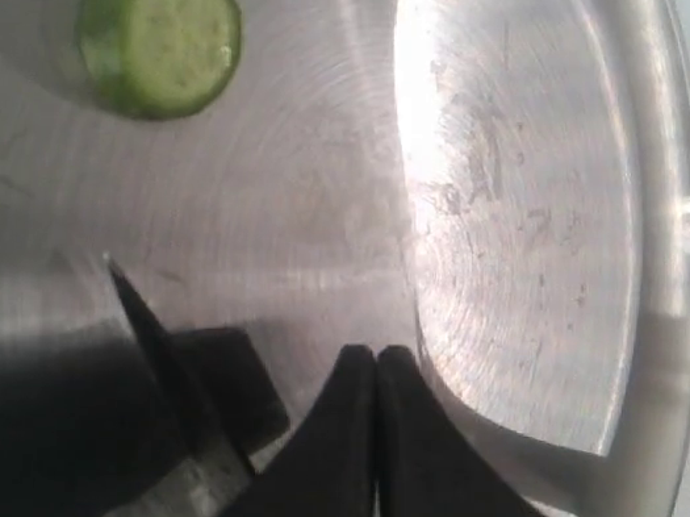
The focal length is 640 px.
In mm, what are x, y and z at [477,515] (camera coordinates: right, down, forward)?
(14, 26, 68)

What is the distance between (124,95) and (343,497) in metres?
0.069

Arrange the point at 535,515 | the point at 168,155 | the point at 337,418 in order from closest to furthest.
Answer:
the point at 535,515, the point at 337,418, the point at 168,155

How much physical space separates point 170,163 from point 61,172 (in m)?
0.018

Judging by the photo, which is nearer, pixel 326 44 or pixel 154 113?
pixel 154 113

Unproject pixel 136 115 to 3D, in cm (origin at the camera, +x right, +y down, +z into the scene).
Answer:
(-3.5, -2.4, 10.8)

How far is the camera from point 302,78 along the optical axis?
13.2 centimetres

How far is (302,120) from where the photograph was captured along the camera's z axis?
5.27 inches

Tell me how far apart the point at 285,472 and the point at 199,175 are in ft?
0.200

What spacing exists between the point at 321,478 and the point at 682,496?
0.227m

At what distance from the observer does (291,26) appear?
0.128m

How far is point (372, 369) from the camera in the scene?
0.105m

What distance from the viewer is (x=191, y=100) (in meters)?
0.107

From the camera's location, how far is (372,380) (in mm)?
101

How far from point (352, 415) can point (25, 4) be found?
0.250 ft

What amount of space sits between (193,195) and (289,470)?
5.9 cm

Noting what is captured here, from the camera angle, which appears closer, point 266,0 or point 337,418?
point 337,418

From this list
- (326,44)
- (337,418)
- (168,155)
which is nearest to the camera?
(337,418)

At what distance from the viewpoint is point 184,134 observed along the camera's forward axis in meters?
0.116

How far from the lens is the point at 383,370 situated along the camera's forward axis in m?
0.104

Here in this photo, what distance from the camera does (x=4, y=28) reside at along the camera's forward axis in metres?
0.094

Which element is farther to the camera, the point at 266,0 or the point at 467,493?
the point at 266,0

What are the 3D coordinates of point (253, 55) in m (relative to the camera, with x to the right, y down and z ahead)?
(-0.018, -0.039, 0.123)
